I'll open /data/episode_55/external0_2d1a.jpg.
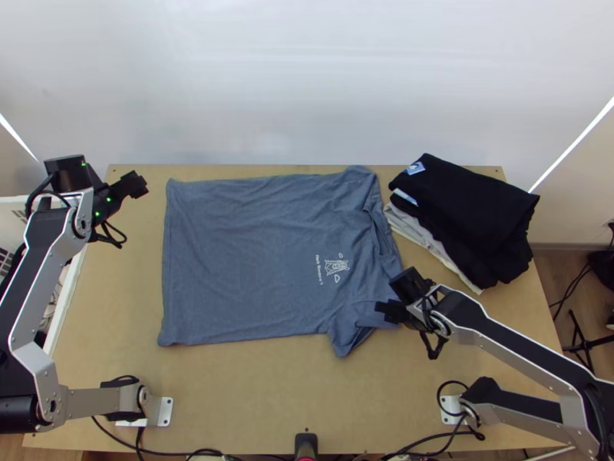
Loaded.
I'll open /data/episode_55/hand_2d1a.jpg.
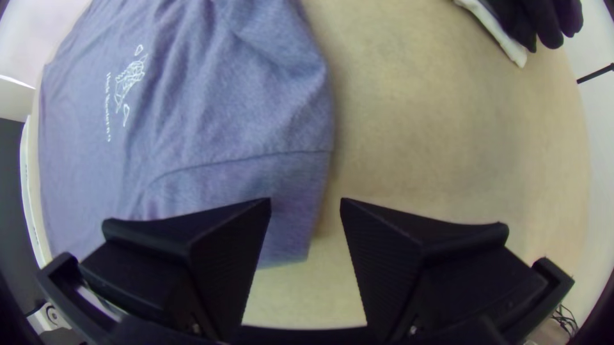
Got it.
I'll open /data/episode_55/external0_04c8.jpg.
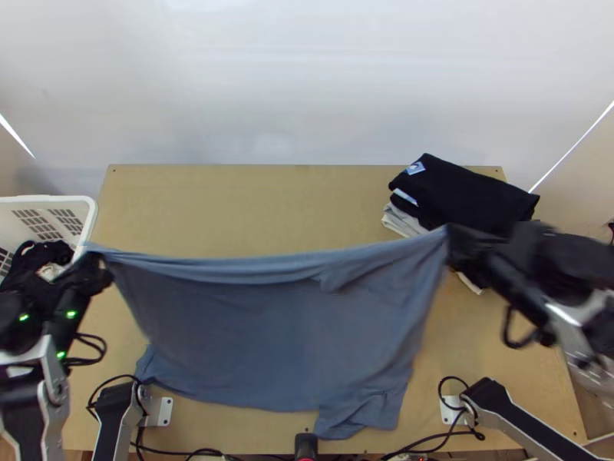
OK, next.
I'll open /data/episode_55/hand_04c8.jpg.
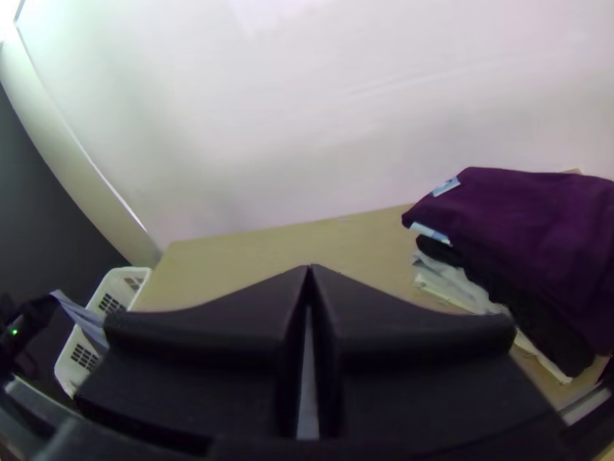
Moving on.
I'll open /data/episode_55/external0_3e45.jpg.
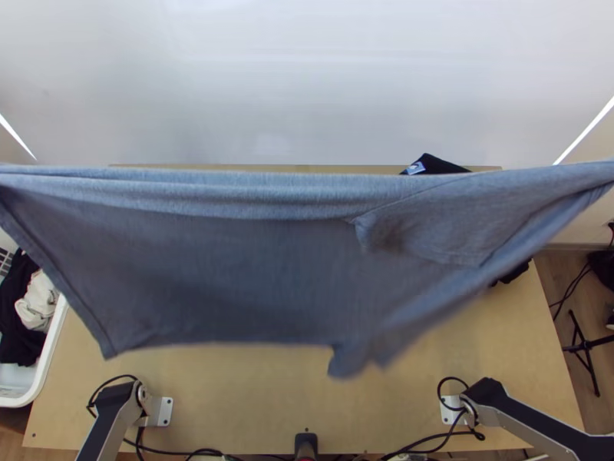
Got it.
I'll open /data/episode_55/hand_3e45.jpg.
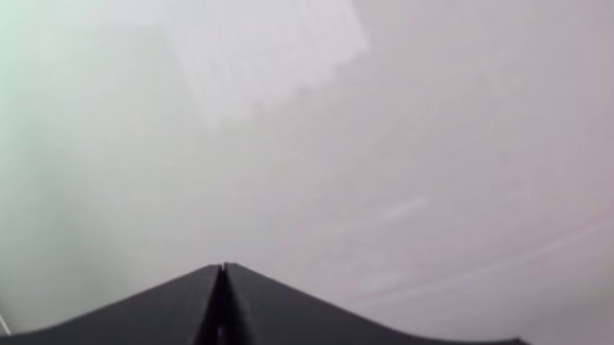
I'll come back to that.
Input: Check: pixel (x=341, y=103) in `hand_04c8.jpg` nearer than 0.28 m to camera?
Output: No.
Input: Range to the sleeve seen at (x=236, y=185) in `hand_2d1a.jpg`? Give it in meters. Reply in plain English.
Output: The z-distance from the camera to the sleeve seen at (x=236, y=185) in `hand_2d1a.jpg` is 0.118 m.
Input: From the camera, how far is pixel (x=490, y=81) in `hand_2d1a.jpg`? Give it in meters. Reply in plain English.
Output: From the lens, pixel (x=490, y=81) in `hand_2d1a.jpg` is about 0.121 m away.
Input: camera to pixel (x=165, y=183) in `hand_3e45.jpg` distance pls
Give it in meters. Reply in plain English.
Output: Measured from the camera, pixel (x=165, y=183) in `hand_3e45.jpg` is 0.840 m away.
